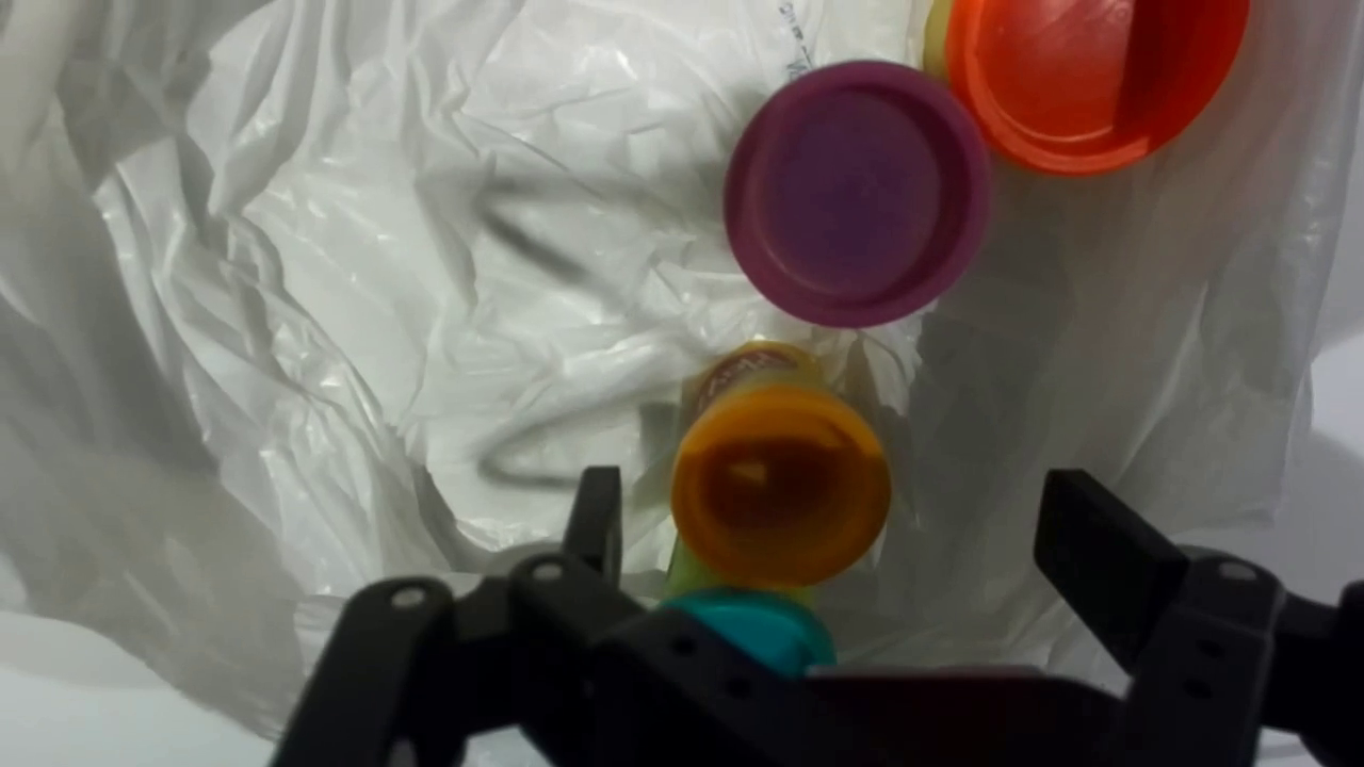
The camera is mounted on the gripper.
The z-distance from the camera to the purple-lidded cup located at (x=859, y=193) is 15.4 cm.
The purple-lidded cup located at (x=859, y=193) is roughly 5.0 cm across.
Between the teal-lidded cup located at (x=750, y=623) and the red-orange-lidded cup located at (x=1087, y=84), the one lying at greater depth is the teal-lidded cup.
